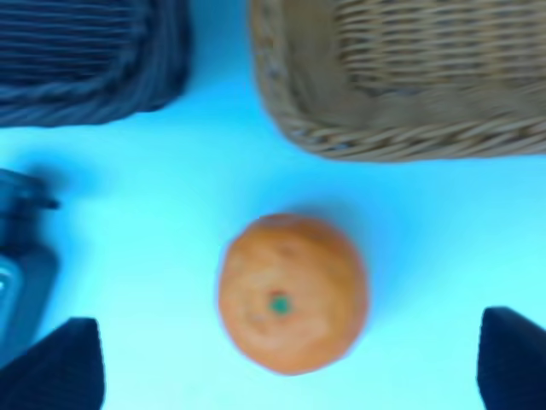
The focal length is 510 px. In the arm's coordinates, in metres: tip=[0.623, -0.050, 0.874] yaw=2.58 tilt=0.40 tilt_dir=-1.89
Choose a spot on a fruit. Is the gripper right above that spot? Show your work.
Fruit: at (293, 292)
Spot straight below the gripper: (307, 276)
Gap right in the image ≈ -0.006 m
Gap up in the image ≈ -0.007 m
Image right, in the arm's axes = (cos(yaw), sin(yaw)) = (cos(2.58), sin(2.58)) = (-0.846, 0.533)
Image up, in the arm's axes = (-sin(yaw), cos(yaw)) = (-0.533, -0.846)
Move = gap right × image right + gap up × image up = -0.006 × (-0.846, 0.533) + (-0.007) × (-0.533, -0.846) = (0.009, 0.003) m
Goal = tip + move = (0.623, -0.050) + (0.009, 0.003) = (0.632, -0.047) m
Distance to move = √(0.009² + 0.003²) = 0.009 m
Lined up (within 0.02 m)? 0.009 < 0.02, so yes
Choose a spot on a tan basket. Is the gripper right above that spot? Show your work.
Tan basket: at (368, 80)
Spot straight below the gripper: (307, 276)
Gap right in the image ≈ 0.031 m
Gap up in the image ≈ 0.095 m
Image right, in the arm's axes = (cos(yaw), sin(yaw)) = (cos(2.58), sin(2.58)) = (-0.846, 0.533)
Image up, in the arm's axes = (-sin(yaw), cos(yaw)) = (-0.533, -0.846)
Move = gap right × image right + gap up × image up = 0.031 × (-0.846, 0.533) + 0.095 × (-0.533, -0.846) = (-0.077, -0.064) m
Goal = tip + move = (0.623, -0.050) + (-0.077, -0.064) = (0.546, -0.114) m
Distance to move = √((-0.077)² + (-0.064)²) = 0.100 m
Lined up (within 0.02 m)? 0.100 ≥ 0.02, so no
